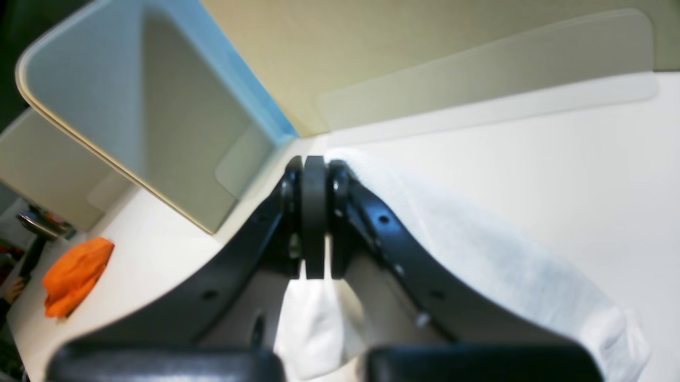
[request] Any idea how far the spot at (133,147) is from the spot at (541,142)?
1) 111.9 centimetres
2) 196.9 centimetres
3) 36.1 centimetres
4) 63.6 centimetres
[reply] 4
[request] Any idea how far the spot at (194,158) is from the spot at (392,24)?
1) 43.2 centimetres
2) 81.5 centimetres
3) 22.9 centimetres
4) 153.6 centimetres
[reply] 1
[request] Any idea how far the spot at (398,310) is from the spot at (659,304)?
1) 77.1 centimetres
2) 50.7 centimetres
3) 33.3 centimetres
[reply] 3
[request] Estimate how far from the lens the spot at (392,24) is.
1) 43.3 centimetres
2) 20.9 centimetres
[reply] 1
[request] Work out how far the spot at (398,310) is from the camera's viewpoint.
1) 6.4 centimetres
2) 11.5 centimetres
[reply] 1
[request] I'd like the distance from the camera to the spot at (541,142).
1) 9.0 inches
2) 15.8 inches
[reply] 2
